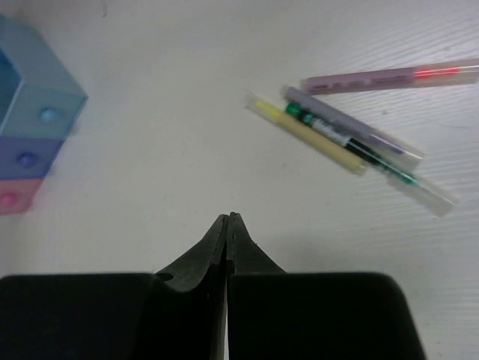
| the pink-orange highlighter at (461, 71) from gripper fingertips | 184 mm |
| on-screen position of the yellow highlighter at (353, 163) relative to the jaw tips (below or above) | above |
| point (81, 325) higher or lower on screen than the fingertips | lower |
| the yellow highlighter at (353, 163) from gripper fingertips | 121 mm |
